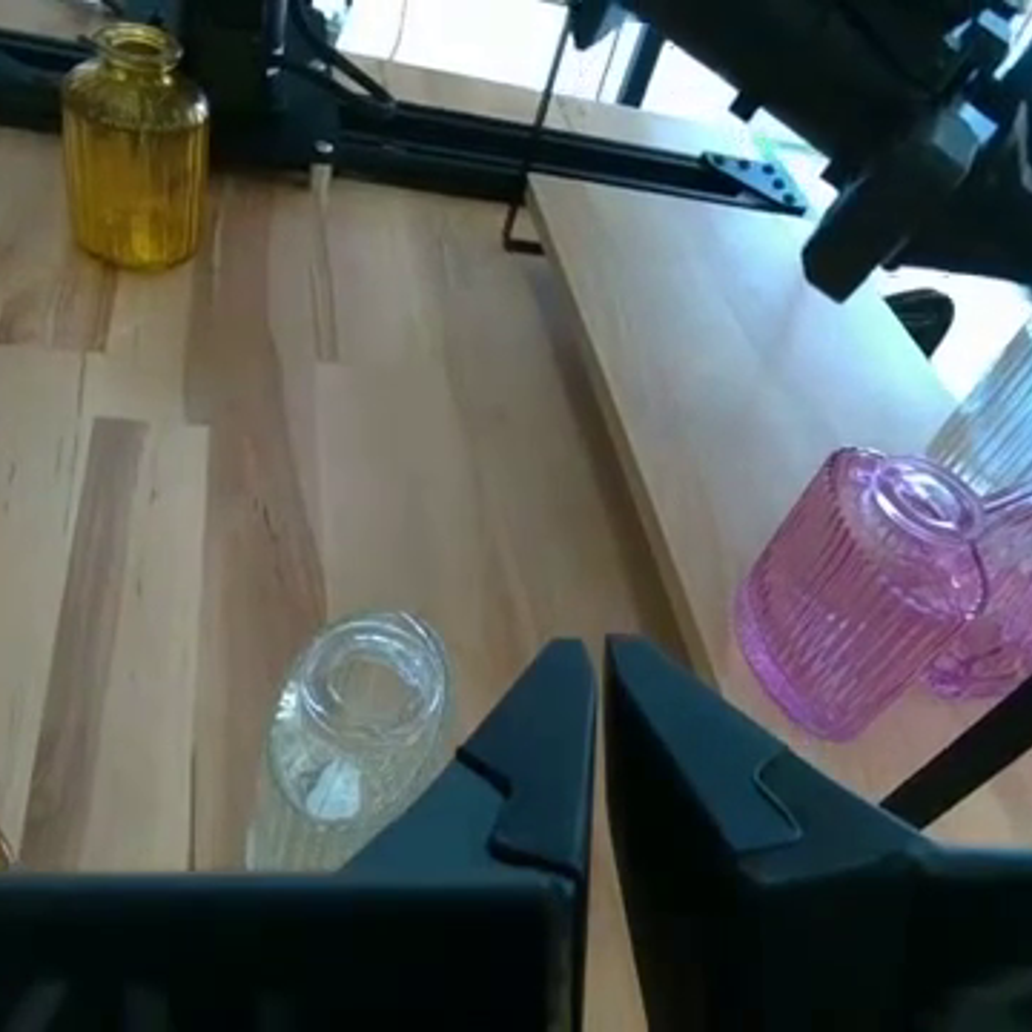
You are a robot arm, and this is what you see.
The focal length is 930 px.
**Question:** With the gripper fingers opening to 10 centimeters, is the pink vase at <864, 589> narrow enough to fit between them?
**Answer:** Yes

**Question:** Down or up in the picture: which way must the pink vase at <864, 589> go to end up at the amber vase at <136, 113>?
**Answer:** Up

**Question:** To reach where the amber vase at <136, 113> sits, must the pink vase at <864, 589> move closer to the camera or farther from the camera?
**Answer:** Farther

